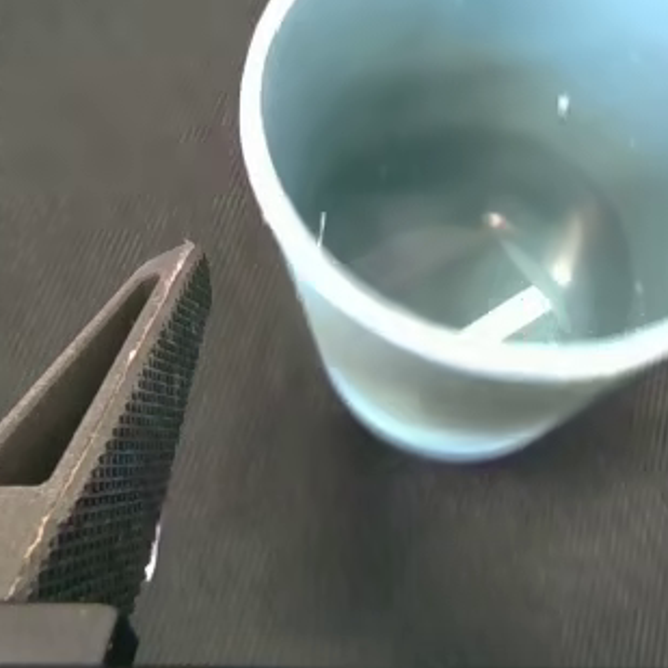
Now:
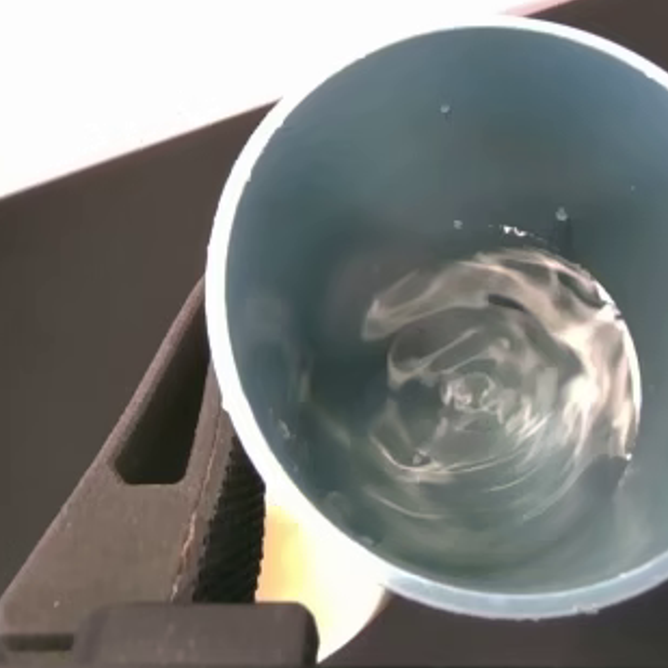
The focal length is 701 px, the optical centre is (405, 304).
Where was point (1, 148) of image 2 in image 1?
out of view
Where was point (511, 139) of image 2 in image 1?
moved
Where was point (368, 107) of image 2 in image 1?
moved
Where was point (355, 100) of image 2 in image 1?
moved
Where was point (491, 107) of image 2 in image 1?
moved
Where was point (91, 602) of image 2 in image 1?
on the gripper
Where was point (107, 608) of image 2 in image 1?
on the gripper
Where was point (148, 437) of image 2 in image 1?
on the gripper
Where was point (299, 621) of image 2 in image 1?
on the gripper
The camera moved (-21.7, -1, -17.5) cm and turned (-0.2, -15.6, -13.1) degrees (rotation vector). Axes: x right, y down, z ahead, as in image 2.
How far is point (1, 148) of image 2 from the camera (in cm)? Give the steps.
Same point in image 1: out of view, so can't triangulate
Depth by eye ≈ 43.8 cm
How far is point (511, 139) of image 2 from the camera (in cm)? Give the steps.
Same point in image 1: it moved, so can't triangulate
Depth by eye ≈ 11.0 cm
